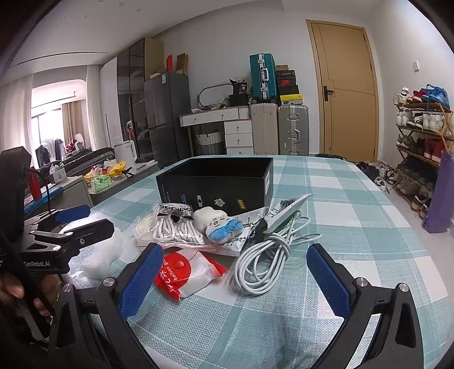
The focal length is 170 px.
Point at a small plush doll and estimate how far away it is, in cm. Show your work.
Position in the image: (223, 228)
Endpoints: (206, 230), (242, 230)
Size in pixels = 242 − 206 = 36 px
True size ≈ 3.8 cm
Depth = focal length × true size ÷ size in pixels = 170 × 3.8 ÷ 36 = 17.9 cm
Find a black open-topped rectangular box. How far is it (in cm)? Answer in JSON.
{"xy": [235, 186], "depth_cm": 22.8}
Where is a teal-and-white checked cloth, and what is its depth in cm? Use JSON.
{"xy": [218, 328], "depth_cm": 11.3}
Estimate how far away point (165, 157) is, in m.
2.395
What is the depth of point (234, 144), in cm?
205.1
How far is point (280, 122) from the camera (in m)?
1.757
